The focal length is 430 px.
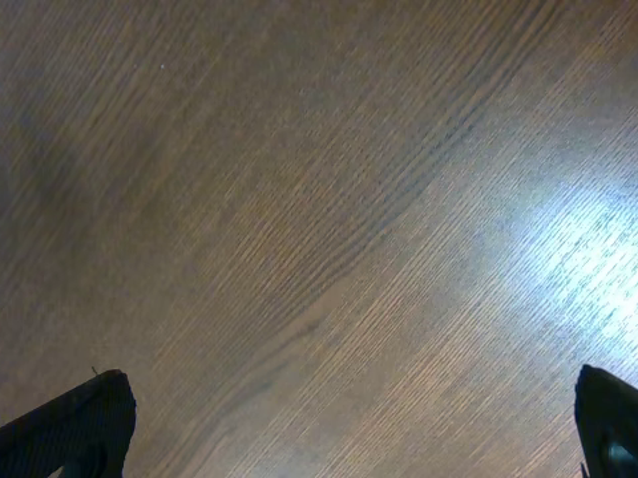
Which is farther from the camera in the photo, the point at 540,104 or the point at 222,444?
the point at 222,444

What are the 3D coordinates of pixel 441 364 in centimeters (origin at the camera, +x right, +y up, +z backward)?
(8.4, -8.5, -28.9)

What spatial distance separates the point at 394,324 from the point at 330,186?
0.329 ft

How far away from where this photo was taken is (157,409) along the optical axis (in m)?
0.298

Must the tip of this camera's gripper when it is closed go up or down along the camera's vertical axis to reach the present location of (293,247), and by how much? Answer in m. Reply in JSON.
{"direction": "up", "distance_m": 0.029}

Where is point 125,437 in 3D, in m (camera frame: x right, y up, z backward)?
(-0.043, -0.044, -0.097)

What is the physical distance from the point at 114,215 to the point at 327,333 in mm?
156

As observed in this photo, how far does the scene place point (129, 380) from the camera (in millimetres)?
295

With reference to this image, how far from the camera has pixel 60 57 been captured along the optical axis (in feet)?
0.861

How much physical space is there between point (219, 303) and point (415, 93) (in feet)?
0.595

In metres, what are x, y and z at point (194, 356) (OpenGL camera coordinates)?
(-0.083, -0.078, -0.291)

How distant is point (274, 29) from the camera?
25.6 cm

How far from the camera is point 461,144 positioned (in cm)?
26.4

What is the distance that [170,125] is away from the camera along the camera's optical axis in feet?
0.876

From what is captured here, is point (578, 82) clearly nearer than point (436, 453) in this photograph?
Yes

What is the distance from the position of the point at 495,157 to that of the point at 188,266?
207 millimetres

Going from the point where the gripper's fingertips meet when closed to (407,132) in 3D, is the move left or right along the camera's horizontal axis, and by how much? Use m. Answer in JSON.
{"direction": "right", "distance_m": 0.051}

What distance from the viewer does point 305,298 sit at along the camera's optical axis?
11.13 inches

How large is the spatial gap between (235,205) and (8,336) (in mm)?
176

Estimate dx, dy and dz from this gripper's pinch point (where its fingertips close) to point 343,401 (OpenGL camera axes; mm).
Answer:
(13, -77, -199)

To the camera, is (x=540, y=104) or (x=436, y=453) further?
(x=436, y=453)

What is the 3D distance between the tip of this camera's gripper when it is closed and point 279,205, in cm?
18.9

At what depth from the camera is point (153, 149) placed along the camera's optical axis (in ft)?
0.885

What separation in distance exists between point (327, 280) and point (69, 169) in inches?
6.91

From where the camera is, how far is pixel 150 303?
28.6 cm
